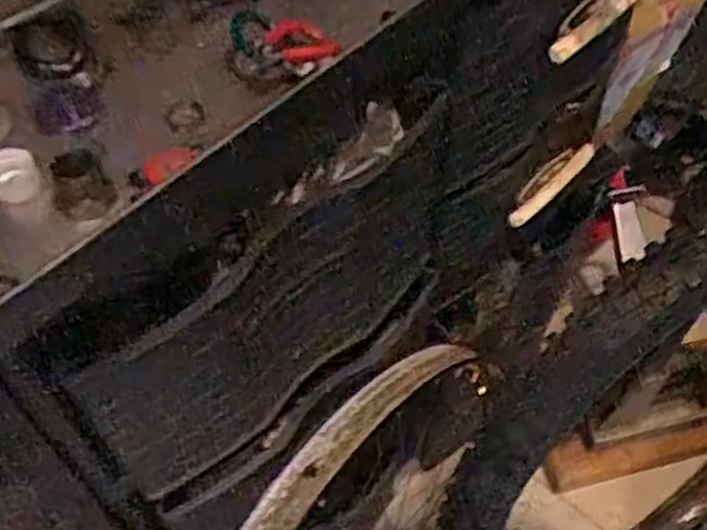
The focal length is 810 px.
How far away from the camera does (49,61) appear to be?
466 millimetres

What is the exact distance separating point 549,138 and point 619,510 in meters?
0.67

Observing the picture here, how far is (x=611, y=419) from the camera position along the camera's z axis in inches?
45.00

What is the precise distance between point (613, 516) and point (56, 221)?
1023 millimetres

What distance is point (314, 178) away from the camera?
51.9 centimetres

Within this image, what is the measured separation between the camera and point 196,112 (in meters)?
0.44

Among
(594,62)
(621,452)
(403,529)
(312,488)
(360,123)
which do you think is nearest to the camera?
(360,123)

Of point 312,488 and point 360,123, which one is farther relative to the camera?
point 312,488

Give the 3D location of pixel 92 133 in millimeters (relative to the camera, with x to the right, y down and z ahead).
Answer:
(-133, -66, 440)

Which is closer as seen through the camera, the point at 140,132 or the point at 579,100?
the point at 140,132

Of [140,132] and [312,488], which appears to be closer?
[140,132]

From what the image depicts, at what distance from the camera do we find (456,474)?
91.8cm

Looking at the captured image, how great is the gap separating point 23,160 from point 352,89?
0.17 meters

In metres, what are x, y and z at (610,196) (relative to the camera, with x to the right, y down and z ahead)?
(0.377, -0.101, 1.161)

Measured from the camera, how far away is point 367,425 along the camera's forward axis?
637mm

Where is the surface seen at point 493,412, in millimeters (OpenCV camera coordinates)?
(164, 172, 918)

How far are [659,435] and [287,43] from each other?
0.96 metres

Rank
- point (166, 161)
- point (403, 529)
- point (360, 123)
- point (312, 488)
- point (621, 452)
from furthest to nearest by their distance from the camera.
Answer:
point (621, 452), point (403, 529), point (312, 488), point (360, 123), point (166, 161)

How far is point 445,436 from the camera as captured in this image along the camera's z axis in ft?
2.98

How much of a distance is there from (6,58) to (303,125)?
6.23 inches

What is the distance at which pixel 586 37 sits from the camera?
0.65 metres

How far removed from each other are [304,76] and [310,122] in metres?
0.04

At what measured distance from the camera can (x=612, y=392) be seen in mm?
1124
